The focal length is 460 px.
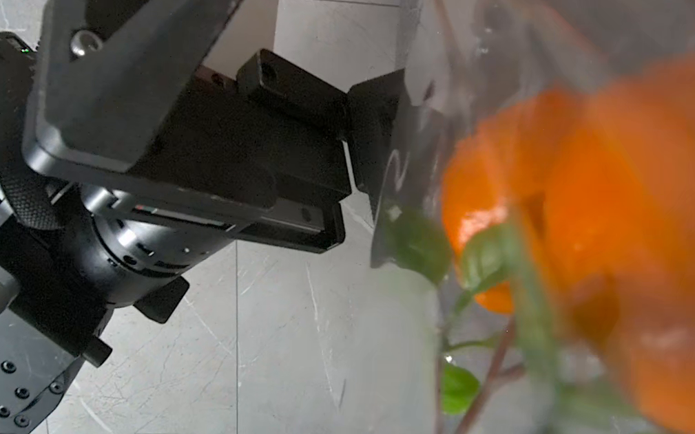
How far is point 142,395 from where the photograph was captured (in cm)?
63.8

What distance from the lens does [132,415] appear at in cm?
64.5

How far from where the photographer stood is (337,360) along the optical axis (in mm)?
656

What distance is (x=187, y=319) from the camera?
61.4 centimetres

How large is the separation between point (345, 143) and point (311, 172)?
0.030 m

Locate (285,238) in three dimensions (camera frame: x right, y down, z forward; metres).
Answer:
(-0.024, 0.007, 0.178)

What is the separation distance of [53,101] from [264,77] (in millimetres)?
83

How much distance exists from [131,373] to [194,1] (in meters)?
0.637

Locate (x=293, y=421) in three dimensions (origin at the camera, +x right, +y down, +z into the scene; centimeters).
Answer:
(-7.7, 27.3, 67.4)

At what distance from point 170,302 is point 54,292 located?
0.048 meters

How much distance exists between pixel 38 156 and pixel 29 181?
0.089 metres

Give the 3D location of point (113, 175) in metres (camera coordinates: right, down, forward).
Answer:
(-0.059, -0.010, 0.118)

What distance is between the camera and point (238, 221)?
151 millimetres

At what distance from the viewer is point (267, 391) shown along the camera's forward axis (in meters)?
0.657

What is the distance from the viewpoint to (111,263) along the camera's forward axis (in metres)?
0.191

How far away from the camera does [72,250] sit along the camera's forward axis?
0.196 metres

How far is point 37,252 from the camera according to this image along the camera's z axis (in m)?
0.201
